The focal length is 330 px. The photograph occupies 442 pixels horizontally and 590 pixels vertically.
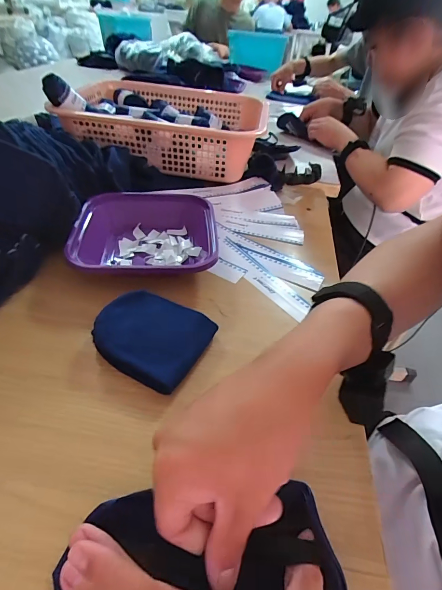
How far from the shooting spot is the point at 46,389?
294mm

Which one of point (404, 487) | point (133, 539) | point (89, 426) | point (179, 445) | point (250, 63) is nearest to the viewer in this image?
point (179, 445)

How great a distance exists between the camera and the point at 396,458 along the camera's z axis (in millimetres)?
366

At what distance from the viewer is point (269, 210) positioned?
0.58m

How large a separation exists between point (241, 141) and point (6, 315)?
435 millimetres

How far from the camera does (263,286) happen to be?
1.430 feet

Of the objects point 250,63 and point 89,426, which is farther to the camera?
point 250,63

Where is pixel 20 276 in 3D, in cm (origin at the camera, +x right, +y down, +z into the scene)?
(-23.6, -2.2, 38.2)

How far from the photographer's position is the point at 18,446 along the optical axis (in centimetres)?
25.6

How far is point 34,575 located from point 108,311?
0.21m

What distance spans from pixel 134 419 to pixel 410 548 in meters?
0.28

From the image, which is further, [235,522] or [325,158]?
[325,158]

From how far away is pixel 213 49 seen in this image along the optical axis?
4.167ft

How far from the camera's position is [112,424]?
0.907 ft

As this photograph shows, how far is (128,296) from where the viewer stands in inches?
13.84

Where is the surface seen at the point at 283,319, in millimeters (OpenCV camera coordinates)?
(73, 29, 386)

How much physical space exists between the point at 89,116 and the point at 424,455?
66.8 cm

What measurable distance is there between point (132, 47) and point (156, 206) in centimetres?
108.5

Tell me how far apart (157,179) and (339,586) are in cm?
57.2

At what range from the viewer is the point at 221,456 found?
0.18 m

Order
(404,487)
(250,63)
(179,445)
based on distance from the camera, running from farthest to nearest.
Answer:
(250,63) → (404,487) → (179,445)

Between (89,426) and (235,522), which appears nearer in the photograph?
(235,522)

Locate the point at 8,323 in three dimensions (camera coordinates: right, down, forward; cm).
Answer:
(-22.7, 3.0, 34.9)
